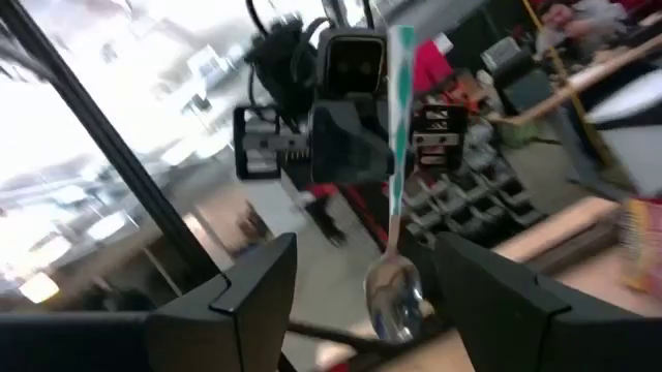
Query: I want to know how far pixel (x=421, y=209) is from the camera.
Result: about 2274 mm
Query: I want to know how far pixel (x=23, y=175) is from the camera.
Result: about 3260 mm
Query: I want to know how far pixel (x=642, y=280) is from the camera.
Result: about 449 mm
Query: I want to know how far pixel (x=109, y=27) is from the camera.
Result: about 2804 mm
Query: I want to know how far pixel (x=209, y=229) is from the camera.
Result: about 4684 mm
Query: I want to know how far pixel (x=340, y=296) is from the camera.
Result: about 3114 mm
